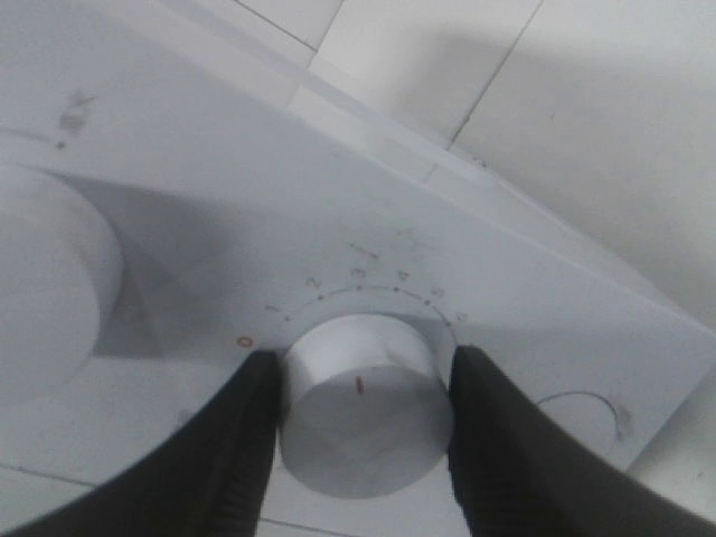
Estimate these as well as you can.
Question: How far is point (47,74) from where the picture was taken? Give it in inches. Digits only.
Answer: 3.6

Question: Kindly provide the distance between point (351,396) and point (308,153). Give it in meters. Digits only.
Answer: 0.047

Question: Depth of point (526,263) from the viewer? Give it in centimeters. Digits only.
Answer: 12.4

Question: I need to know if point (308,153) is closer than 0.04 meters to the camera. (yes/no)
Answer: no

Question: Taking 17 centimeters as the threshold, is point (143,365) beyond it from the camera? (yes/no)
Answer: no

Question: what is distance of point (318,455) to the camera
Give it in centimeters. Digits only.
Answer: 11.1

